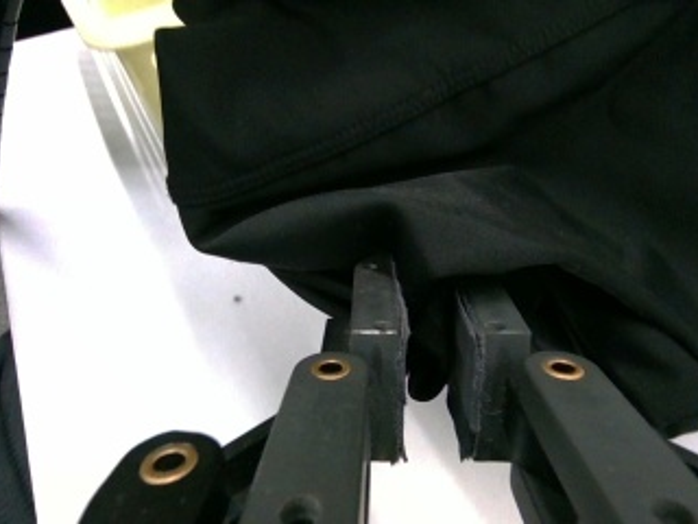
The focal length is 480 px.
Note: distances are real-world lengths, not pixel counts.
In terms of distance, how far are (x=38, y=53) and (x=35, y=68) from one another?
0.021m

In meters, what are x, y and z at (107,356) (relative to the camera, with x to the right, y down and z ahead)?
(-0.108, 0.043, 0.221)

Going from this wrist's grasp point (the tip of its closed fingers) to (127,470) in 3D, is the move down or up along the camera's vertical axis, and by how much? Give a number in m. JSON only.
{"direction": "down", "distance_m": 0.018}

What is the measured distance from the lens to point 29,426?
8.13 inches

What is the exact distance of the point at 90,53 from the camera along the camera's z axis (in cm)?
37.4

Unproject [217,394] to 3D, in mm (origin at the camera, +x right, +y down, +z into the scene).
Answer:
(-55, 56, 204)

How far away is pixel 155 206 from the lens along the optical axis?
0.893 ft

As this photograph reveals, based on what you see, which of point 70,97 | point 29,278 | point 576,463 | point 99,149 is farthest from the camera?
point 70,97

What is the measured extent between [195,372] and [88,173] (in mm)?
158

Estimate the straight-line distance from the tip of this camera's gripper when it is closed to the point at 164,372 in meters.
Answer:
0.146

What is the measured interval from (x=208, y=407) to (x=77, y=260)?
0.116 m

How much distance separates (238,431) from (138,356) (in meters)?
0.062

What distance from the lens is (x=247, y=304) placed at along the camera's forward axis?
0.750ft

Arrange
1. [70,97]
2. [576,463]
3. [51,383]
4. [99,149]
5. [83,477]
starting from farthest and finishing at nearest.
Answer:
[70,97] > [99,149] > [51,383] > [83,477] > [576,463]

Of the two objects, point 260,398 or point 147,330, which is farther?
point 147,330

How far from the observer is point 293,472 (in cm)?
5.1

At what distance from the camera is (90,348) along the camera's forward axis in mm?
224

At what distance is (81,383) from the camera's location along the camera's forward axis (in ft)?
0.704

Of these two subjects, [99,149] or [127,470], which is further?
[99,149]

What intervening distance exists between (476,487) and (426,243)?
12.5 cm

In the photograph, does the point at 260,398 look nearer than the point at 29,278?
Yes

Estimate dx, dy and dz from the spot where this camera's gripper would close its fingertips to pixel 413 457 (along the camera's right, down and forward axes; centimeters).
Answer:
(0.9, 6.9, 6.9)

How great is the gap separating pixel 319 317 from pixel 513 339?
15.3 cm

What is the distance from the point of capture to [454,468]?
6.96 inches

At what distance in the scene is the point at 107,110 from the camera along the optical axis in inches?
12.94

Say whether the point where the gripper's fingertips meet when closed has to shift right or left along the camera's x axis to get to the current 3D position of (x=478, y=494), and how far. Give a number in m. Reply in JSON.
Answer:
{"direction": "right", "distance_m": 0.032}

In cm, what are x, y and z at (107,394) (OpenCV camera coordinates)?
(-10.3, 5.7, 21.0)
